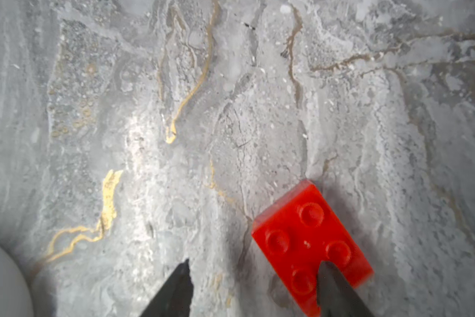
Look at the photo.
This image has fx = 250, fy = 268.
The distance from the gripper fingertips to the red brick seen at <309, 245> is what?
2.3 centimeters
